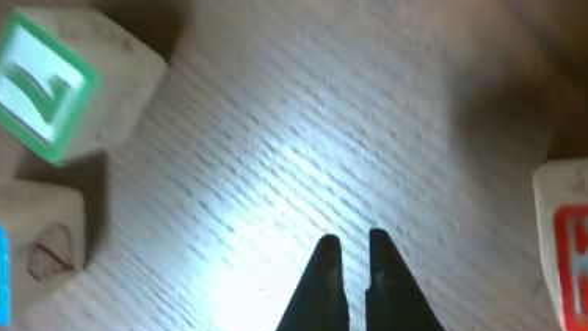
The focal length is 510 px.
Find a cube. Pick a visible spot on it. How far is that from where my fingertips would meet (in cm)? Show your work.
Where the fingertips would meet: at (340, 278), depth: about 9.5 cm
Cube: at (3, 240), depth: about 13.8 cm
Forward = object depth - fingertip depth = 13.8 - 9.5 = 4.3 cm
Right of the fingertips: about -9.2 cm
Down from the fingertips: about 0.6 cm
Straight-line distance = sqrt(forward^2 + right^2 + down^2) = sqrt(4.3^2 + (-9.2)^2 + 0.6^2) = 10.2 cm
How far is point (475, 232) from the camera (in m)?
0.136
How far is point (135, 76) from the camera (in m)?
0.139
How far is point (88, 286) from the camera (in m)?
0.170
